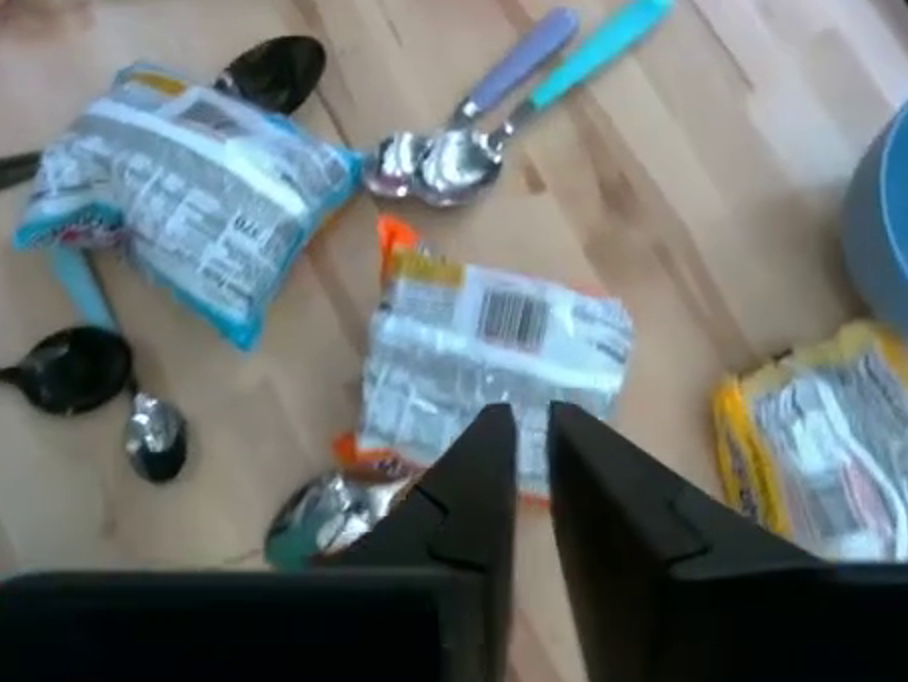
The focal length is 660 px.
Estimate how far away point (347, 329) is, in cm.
33.3
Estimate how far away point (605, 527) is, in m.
0.08
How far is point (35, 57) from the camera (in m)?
0.34
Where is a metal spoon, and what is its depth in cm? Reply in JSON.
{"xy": [461, 163], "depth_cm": 34.3}
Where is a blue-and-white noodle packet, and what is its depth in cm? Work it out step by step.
Location: (187, 179)
Edges: (57, 140), (301, 250)
Size in the image = sqrt((301 - 57)^2 + (250 - 140)^2) = 268 px
Real size: about 12.2 cm
Depth = focal length * real size / size in the image = 660 * 12.2 / 268 = 30.0 cm
